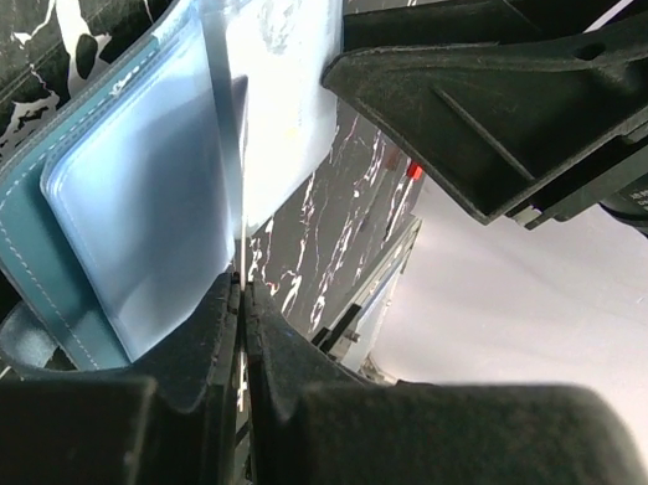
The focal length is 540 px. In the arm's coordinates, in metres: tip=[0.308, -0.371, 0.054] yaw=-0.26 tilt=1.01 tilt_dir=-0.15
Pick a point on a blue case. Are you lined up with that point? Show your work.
Blue case: at (113, 253)
Going straight down, the gripper lands at: (174, 252)
Error right in the image ≈ -0.022 m
Error up in the image ≈ 0.020 m
Image right, in the arm's axes = (cos(yaw), sin(yaw)) = (cos(-0.26), sin(-0.26)) = (0.966, -0.257)
Image up, in the arm's axes = (-sin(yaw), cos(yaw)) = (0.257, 0.966)
Move = error right * image right + error up * image up = -0.022 * (0.966, -0.257) + 0.020 * (0.257, 0.966) = (-0.016, 0.025) m
Target = tip + move = (0.308, -0.371) + (-0.016, 0.025) = (0.292, -0.346) m
Distance to move = sqrt((-0.016)^2 + 0.025^2) = 0.030 m
Lined up (within 0.02 m)? 0.030 >= 0.02, so no
